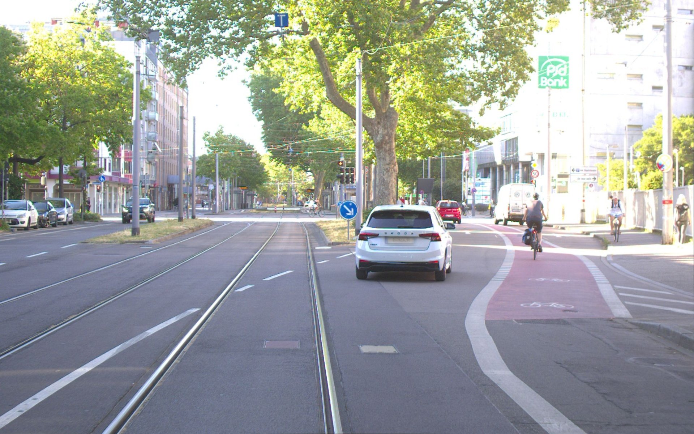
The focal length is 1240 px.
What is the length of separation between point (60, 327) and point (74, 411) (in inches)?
231

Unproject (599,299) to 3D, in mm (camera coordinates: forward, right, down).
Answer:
(19906, 4103, 1388)

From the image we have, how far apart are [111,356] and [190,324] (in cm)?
305

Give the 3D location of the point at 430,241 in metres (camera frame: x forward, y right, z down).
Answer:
(22.67, 1.57, 0.52)

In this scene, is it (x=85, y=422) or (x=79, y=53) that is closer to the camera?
(x=85, y=422)

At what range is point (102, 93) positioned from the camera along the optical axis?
77.2m

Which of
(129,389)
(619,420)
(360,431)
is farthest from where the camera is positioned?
(129,389)

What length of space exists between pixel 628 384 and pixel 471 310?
7286 mm

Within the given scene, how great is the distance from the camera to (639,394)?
1005 cm

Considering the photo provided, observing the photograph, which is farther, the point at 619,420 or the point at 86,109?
the point at 86,109

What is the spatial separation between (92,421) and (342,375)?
301cm

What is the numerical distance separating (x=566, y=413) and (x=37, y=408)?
12.7 feet

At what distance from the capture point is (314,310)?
1711 cm

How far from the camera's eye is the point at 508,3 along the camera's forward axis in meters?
49.1

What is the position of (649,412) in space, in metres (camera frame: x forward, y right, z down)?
(9.17, 2.25, 1.47)

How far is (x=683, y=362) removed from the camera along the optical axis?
12.4 metres

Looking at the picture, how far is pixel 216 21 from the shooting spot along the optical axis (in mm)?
51005

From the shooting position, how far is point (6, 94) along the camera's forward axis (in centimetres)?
5635

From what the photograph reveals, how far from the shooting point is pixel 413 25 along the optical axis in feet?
162

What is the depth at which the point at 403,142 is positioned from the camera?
54.1 m

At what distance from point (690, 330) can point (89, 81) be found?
66138 millimetres

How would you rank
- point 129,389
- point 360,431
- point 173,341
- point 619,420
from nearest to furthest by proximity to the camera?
point 360,431 < point 619,420 < point 129,389 < point 173,341

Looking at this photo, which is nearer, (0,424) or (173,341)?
(0,424)
